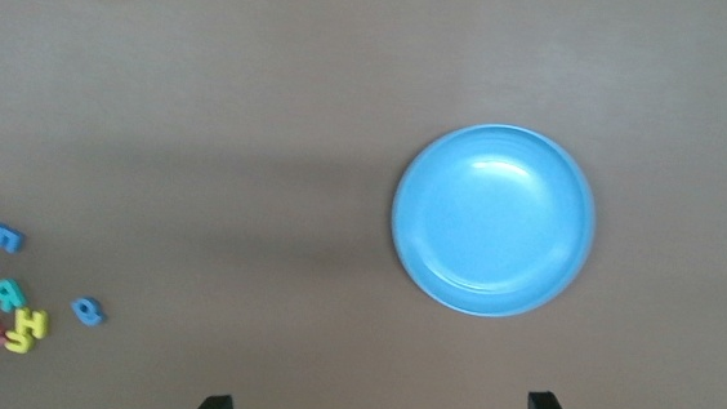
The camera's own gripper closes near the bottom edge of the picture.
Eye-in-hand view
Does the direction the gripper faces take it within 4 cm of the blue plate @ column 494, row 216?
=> no
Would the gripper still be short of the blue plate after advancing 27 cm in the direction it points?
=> yes
